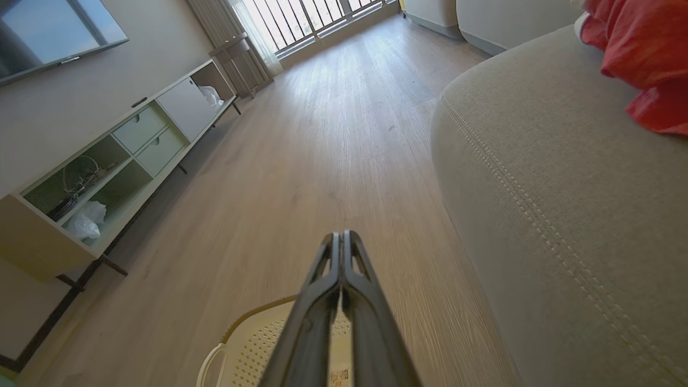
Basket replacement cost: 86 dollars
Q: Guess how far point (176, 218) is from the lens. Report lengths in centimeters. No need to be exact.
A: It's 142 centimeters away.
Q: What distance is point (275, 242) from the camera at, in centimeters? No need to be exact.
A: It's 91 centimeters away.
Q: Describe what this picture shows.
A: A gripper points down over a basket on the wooden floor of a living room, with a sofa on the right, a low cabinet and wall-mounted television on the left, and a railing beyond the window at the far end.
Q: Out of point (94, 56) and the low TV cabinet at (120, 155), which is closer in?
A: The closer one is the low TV cabinet at (120, 155).
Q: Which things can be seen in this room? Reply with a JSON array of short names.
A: ["sofa", "television", "TV cabinet", "basket", "red fabric", "curtain", "window railing", "plastic bags", "wooden floor", "gripper"]
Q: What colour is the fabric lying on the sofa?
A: The fabric on the sofa is red.
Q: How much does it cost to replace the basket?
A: Replacing the basket costs 86 dollars.
